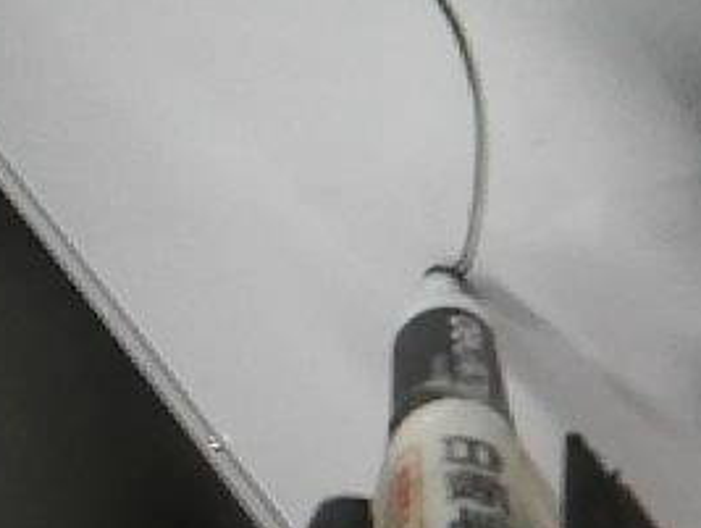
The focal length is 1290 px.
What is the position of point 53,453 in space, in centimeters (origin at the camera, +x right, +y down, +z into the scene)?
(-26.5, 16.9, 119.7)

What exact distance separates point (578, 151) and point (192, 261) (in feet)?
0.518

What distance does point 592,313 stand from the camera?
0.648 ft

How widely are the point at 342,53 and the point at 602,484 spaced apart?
0.115 metres

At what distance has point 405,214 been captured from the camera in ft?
0.729

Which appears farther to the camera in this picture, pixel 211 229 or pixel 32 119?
pixel 32 119

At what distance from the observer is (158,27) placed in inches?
10.42

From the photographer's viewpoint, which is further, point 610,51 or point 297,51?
point 297,51

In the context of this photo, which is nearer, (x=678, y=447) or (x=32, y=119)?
(x=678, y=447)

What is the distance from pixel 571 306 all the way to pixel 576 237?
14mm

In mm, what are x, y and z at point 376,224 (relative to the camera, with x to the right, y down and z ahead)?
(5, -7, 232)

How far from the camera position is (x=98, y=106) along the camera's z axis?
31.8cm

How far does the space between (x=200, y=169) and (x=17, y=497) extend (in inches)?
38.65

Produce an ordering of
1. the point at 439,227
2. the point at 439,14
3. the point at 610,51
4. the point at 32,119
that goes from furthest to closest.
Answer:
the point at 32,119, the point at 439,227, the point at 439,14, the point at 610,51

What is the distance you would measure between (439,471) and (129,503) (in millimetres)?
1079

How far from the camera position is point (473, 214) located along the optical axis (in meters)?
0.207

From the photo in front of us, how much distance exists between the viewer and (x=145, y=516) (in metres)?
1.156

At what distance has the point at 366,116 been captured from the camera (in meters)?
0.215

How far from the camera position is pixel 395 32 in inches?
7.78

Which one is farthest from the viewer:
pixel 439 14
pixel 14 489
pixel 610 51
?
pixel 14 489

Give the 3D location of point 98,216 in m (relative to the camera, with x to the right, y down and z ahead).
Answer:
(-0.070, -0.013, 0.369)

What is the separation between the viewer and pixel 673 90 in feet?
0.528

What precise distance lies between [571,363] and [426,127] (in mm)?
46
